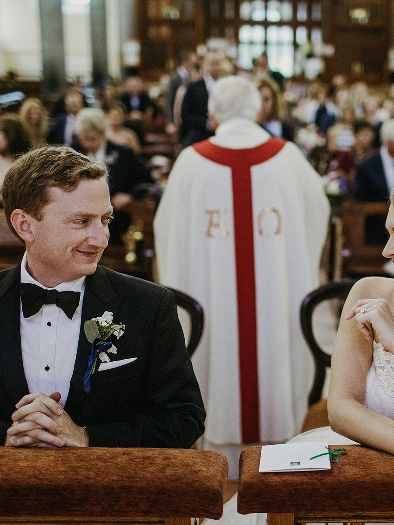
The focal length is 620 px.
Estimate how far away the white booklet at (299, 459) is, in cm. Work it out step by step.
Edges: (259, 458), (329, 456)
Physical size ~ 14.6 cm
Size in the image = sqrt((329 - 259)**2 + (458 - 456)**2) = 70 px
Depth = focal length * physical size / size in the image = 620 * 14.6 / 70 = 129.3 cm
